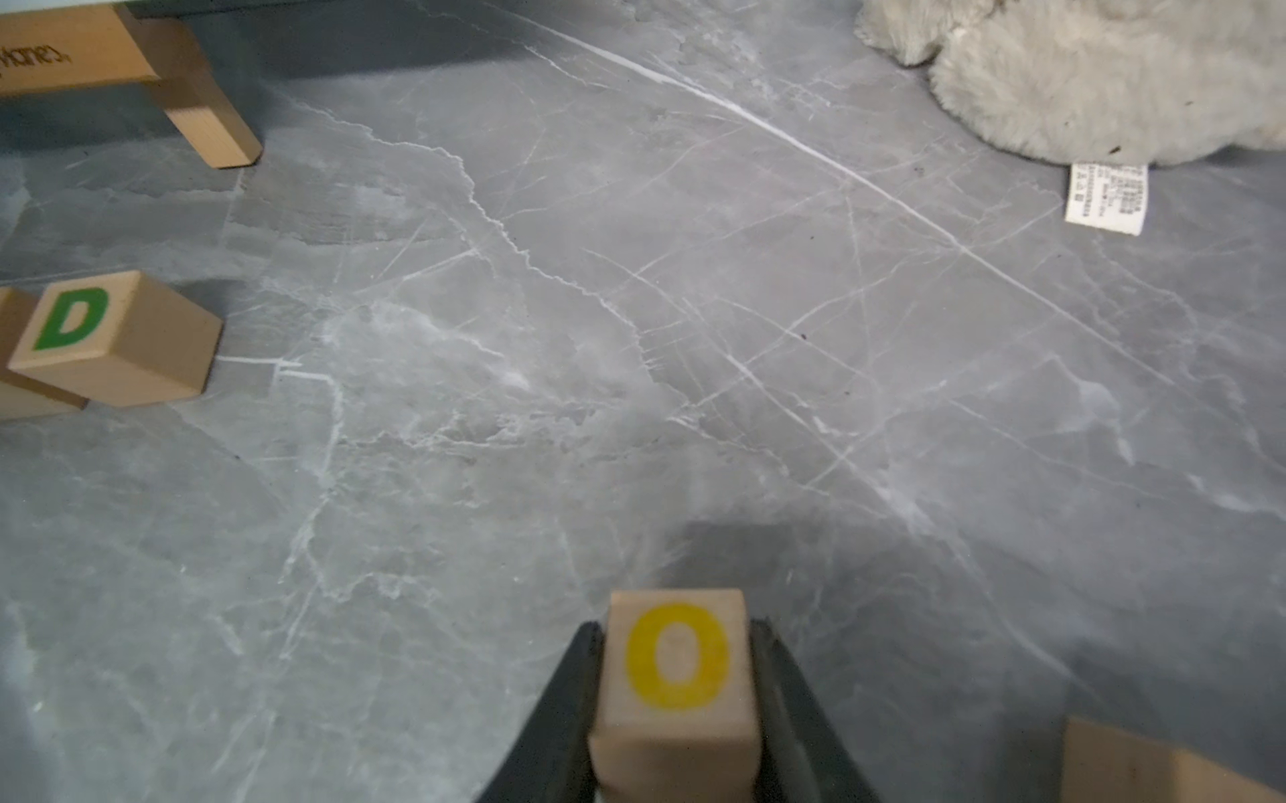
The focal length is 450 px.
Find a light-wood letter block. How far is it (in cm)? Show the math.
Position in the image: (676, 743)
Edges: (599, 696), (754, 696)
Size in pixels = 754 - 599 = 155 px
True size ≈ 2.6 cm
Distance = focal length × true size / size in pixels = 450 × 2.6 / 155 = 7.5 cm
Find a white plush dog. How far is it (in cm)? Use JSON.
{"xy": [1118, 81], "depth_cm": 14.2}
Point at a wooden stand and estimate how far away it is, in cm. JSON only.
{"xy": [158, 59], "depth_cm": 15.9}
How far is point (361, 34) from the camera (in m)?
0.24
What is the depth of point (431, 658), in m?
0.12
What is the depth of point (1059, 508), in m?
0.13
